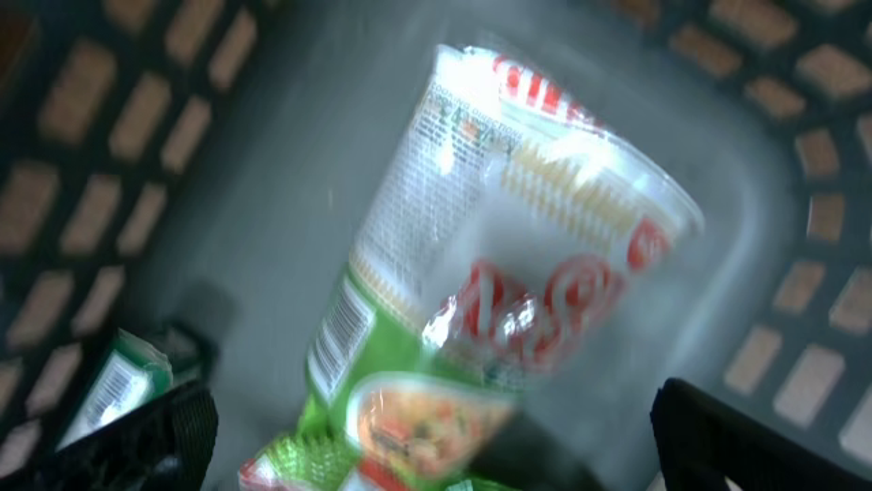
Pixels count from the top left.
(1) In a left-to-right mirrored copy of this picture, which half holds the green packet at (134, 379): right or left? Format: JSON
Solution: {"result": "right"}
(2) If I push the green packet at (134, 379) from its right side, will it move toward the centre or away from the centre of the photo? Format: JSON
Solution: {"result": "away from the centre"}
